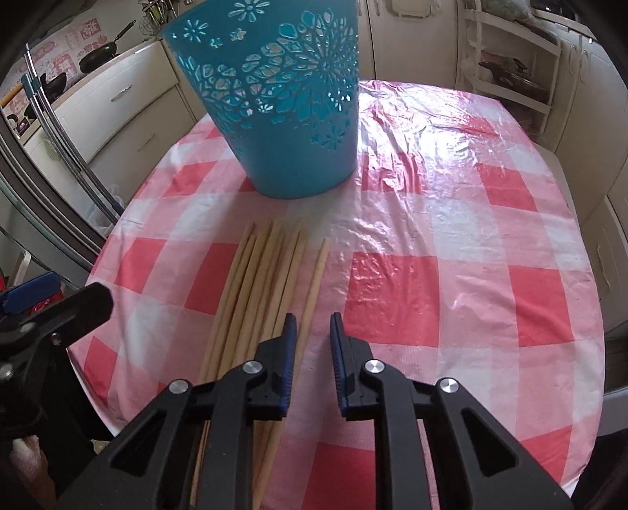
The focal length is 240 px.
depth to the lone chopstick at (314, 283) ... 15 centimetres
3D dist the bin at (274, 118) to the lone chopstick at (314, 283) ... 10 centimetres
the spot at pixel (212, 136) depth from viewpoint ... 28 centimetres
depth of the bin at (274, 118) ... 12 centimetres
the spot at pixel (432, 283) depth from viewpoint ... 13 centimetres
